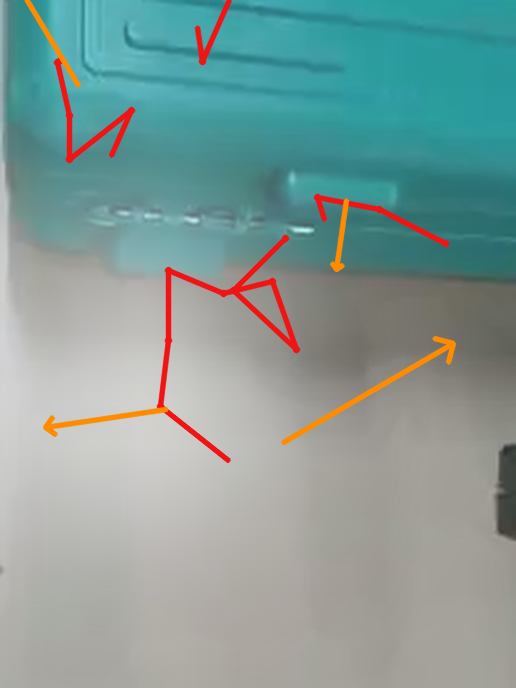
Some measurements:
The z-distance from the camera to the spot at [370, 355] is 33.8 cm.
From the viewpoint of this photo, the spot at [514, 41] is 25.3 cm away.
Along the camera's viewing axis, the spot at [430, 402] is 33.5 cm out.
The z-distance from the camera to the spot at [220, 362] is 32.3 cm.
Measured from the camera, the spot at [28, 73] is 22.2 cm away.
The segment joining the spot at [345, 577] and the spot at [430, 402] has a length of 7.1 cm.
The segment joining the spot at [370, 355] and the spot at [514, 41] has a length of 12.0 cm.
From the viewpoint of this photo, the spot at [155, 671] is 27.3 cm away.
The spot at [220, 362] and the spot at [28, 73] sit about 12.7 cm from each other.
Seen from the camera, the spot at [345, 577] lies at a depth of 29.9 cm.
